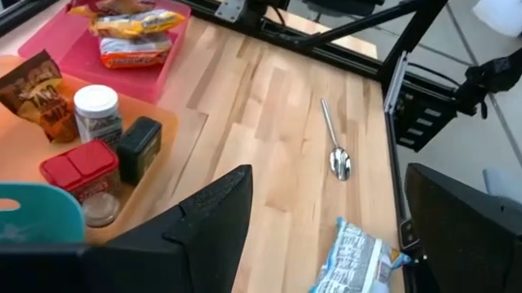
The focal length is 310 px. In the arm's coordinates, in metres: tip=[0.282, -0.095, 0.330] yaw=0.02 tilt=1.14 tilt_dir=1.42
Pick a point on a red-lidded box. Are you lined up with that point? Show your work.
Red-lidded box: pixel (80, 169)
Spot straight below the gripper: below the picture
Error right in the picture ≈ -0.173 m
Error up in the picture ≈ 0.133 m
Picture right, in the arm's axes = (cos(yaw), sin(yaw)) = (cos(0.02), sin(0.02)) = (1.000, 0.020)
Picture up, in the arm's axes = (-sin(yaw), cos(yaw)) = (-0.020, 1.000)
Move = error right · picture right + error up · picture up = -0.173 · (1.000, 0.020) + 0.133 · (-0.020, 1.000) = (-0.176, 0.130) m
Goal = tip + move = (0.282, -0.095) + (-0.176, 0.130) = (0.106, 0.035) m
Length of the move = √((-0.176)² + 0.130²) = 0.219 m
Lined up (within 0.02 m)? 0.219 ≥ 0.02, so no
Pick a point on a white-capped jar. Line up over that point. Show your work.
White-capped jar: pixel (97, 111)
Spot straight below the gripper: below the picture
Error right in the picture ≈ -0.180 m
Error up in the picture ≈ 0.196 m
Picture right, in the arm's axes = (cos(yaw), sin(yaw)) = (cos(0.02), sin(0.02)) = (1.000, 0.020)
Picture up, in the arm's axes = (-sin(yaw), cos(yaw)) = (-0.020, 1.000)
Move = error right · picture right + error up · picture up = -0.180 · (1.000, 0.020) + 0.196 · (-0.020, 1.000) = (-0.184, 0.192) m
Goal = tip + move = (0.282, -0.095) + (-0.184, 0.192) = (0.098, 0.097) m
Length of the move = √((-0.184)² + 0.192²) = 0.266 m
Lined up to begin with (within 0.02 m)? 0.266 ≥ 0.02, so no
